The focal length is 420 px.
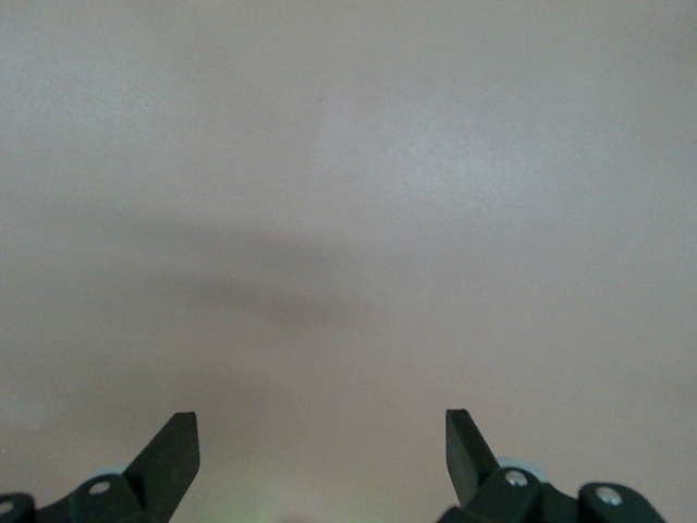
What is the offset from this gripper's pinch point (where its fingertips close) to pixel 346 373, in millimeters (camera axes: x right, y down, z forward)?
(4, 104, 464)

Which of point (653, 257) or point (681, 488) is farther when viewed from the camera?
point (681, 488)

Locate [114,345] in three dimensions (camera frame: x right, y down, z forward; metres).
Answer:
(-0.363, 0.127, 0.642)

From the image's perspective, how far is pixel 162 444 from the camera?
12.6 centimetres

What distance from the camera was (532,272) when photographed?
58.8 cm

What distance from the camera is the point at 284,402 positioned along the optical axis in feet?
2.103

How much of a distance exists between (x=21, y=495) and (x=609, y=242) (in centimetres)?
64.8

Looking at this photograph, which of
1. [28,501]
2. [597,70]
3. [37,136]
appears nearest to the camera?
[28,501]

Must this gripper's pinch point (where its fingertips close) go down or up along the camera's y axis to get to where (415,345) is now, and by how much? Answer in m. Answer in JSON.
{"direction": "down", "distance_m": 0.061}

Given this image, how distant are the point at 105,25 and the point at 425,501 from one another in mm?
835

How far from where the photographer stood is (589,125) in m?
0.552

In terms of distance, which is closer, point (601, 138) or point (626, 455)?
point (601, 138)

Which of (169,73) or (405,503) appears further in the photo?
(405,503)

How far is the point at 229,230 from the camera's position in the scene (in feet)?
1.984

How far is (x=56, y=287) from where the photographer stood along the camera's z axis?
633 mm

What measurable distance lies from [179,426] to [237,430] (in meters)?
0.568

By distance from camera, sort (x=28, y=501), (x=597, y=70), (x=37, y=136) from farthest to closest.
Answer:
(x=37, y=136)
(x=597, y=70)
(x=28, y=501)

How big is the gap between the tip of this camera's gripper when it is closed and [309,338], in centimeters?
46.6

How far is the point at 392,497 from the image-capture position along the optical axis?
65.7 centimetres

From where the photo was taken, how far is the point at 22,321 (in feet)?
2.116

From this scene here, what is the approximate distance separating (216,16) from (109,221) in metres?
0.324

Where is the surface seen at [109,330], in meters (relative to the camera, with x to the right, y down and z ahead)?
(-0.369, 0.103, 0.638)

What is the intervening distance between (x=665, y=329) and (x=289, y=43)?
65.5 cm

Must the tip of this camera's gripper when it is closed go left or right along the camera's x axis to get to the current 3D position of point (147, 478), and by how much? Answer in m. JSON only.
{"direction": "left", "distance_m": 0.045}

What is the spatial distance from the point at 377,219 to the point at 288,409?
0.318 metres

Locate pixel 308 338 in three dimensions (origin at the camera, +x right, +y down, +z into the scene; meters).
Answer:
(-0.063, 0.111, 0.624)

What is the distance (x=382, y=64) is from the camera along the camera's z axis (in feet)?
1.822
